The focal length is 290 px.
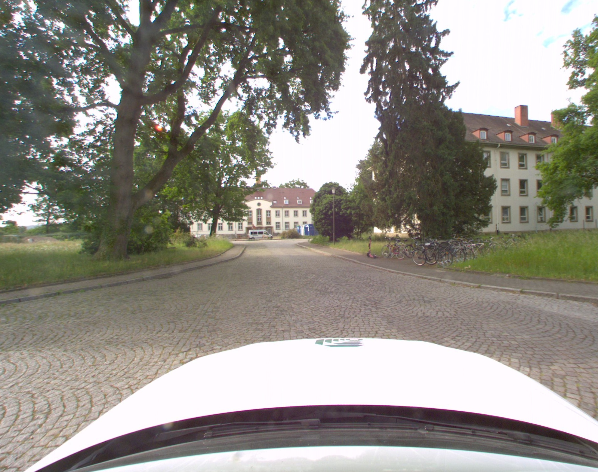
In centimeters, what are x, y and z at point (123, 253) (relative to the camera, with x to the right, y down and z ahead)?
(-879, 87, 1617)

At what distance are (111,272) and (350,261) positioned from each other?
34.3 feet

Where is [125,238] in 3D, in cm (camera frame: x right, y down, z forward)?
(-871, 11, 1623)

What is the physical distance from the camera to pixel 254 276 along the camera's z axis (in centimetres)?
1067

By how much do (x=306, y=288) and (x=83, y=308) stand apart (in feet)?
16.2

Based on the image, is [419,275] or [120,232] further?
[120,232]

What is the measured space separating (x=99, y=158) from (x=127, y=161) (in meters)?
2.90

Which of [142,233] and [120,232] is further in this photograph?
[142,233]

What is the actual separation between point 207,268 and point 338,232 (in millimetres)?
17840

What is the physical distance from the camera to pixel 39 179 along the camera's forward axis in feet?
31.9

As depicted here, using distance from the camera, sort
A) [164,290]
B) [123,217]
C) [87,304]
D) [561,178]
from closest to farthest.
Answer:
1. [87,304]
2. [164,290]
3. [123,217]
4. [561,178]

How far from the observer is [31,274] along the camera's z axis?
36.9ft

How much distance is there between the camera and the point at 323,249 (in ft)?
81.6

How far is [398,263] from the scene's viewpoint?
13.0m

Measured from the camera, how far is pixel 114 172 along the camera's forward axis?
15.1 metres

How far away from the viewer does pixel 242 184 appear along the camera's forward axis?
44914 mm

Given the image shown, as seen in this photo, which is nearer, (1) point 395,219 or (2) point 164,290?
(2) point 164,290

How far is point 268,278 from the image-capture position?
10057mm

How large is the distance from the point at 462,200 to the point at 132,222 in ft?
73.4

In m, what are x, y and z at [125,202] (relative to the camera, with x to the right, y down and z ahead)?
(-8.48, -1.64, 15.74)

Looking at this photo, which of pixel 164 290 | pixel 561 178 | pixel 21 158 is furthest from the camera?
pixel 561 178

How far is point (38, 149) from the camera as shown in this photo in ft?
33.1

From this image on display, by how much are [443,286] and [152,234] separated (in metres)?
21.2
